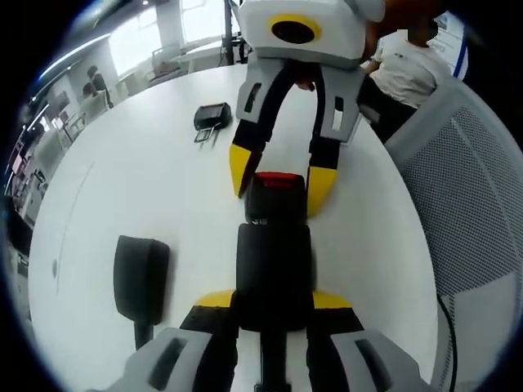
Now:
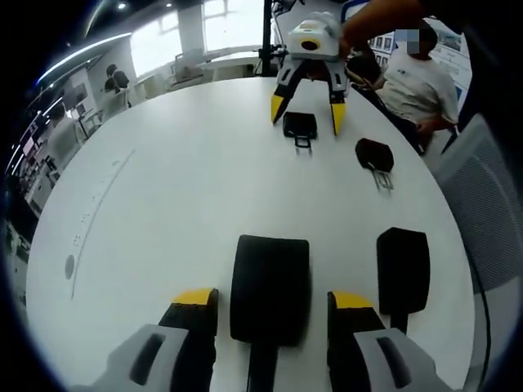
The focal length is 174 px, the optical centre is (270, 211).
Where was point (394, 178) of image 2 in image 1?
hidden
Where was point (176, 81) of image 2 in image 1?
[154, 76]
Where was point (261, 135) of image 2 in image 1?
[178, 134]
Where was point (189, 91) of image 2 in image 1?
[148, 93]
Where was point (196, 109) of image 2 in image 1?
[144, 114]
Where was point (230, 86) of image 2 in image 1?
[182, 83]
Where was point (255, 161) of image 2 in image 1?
[163, 162]
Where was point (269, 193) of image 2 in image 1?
[162, 192]
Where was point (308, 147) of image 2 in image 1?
[214, 138]
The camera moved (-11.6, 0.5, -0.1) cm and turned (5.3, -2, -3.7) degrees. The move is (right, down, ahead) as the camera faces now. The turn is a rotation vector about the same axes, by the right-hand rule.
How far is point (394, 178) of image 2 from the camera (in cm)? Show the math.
Same point in image 1: hidden, so can't triangulate
Depth by eye ≈ 19.8 cm
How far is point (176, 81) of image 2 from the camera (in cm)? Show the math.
Same point in image 1: (154, 76)
Lens distortion: too large to triangulate
Depth by eye ≈ 174.0 cm
